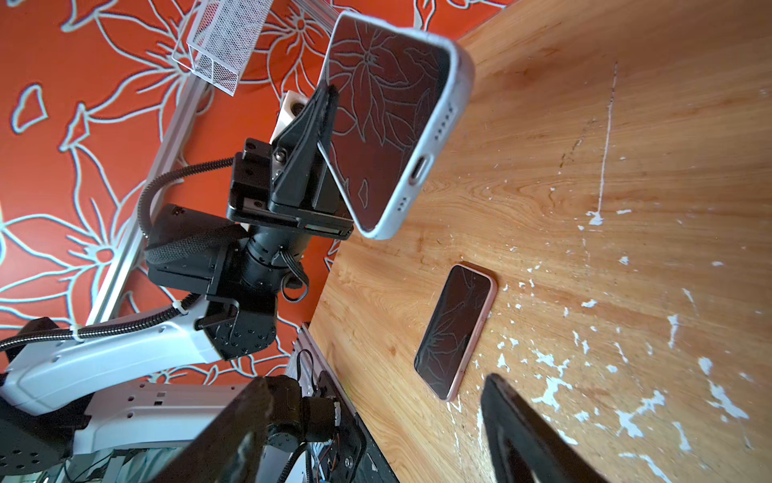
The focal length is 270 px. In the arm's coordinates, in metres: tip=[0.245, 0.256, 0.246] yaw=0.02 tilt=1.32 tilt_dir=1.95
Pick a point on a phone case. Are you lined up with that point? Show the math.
Phone case: at (454, 99)
Where the gripper would land, going straight down: (623, 424)
Gap right in the image ≈ 0.066 m, after correcting for the viewing angle (in raw pixels, the point is left of the landing spot)
Gap up in the image ≈ 0.065 m
Image right, in the arm's axes = (cos(yaw), sin(yaw)) = (cos(0.02), sin(0.02)) = (1.000, 0.020)
Image up, in the arm's axes = (-sin(yaw), cos(yaw)) = (-0.020, 1.000)
Move = gap right * image right + gap up * image up = 0.066 * (1.000, 0.020) + 0.065 * (-0.020, 1.000) = (0.065, 0.066) m
Goal = tip + move = (0.245, 0.256) + (0.065, 0.066) = (0.310, 0.322) m
Length of the move = sqrt(0.065^2 + 0.066^2) = 0.093 m
Lined up (within 0.02 m)? 0.093 >= 0.02, so no
